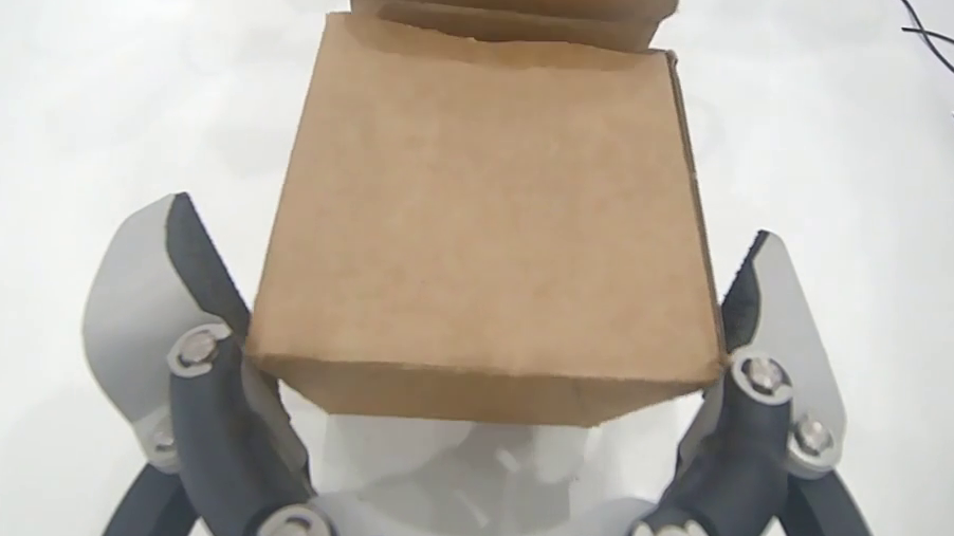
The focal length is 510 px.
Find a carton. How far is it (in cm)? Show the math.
Pixel: (484, 215)
Edges: (288, 174), (701, 220)
Size in the image = √((701 − 288)² + (220 − 174)²) = 416 px
Actual size ≈ 8.1 cm
Distance from the camera = focal length × actual size / size in the image = 510 × 8.1 / 416 = 9.9 cm
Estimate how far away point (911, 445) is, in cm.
15.9
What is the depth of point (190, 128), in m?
0.198
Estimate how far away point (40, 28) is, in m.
0.219
